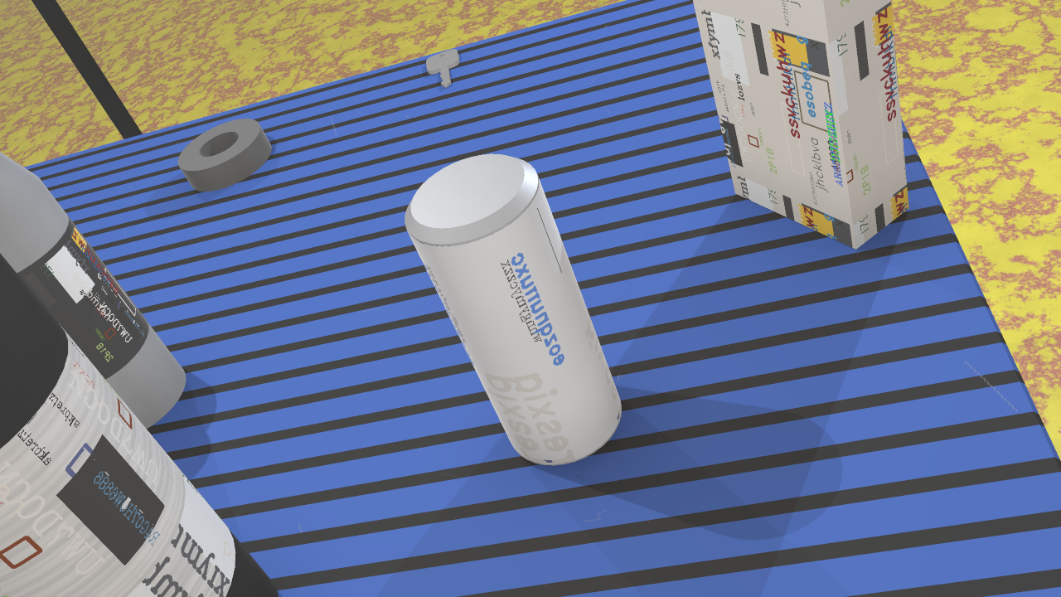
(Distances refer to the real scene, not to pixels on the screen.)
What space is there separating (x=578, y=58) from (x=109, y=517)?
1.599 feet

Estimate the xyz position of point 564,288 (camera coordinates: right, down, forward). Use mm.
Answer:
(13, -4, 386)

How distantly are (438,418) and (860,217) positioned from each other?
0.223m

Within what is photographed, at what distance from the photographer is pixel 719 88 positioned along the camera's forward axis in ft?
1.625

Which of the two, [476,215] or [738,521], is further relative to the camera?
[738,521]

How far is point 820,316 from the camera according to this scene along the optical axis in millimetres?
455

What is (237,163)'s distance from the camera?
730 mm

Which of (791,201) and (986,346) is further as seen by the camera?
(791,201)

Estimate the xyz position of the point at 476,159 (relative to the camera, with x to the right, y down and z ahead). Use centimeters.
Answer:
(-2.1, -5.4, 38.5)

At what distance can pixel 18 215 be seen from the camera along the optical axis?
47.0cm

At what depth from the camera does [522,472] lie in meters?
0.440

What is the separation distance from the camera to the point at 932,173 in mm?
1645

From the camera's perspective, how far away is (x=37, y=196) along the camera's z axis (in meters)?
0.481

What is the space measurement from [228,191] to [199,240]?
0.058m

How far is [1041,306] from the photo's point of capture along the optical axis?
136.9 cm

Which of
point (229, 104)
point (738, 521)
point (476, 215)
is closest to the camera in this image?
point (476, 215)

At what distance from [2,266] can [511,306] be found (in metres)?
0.170
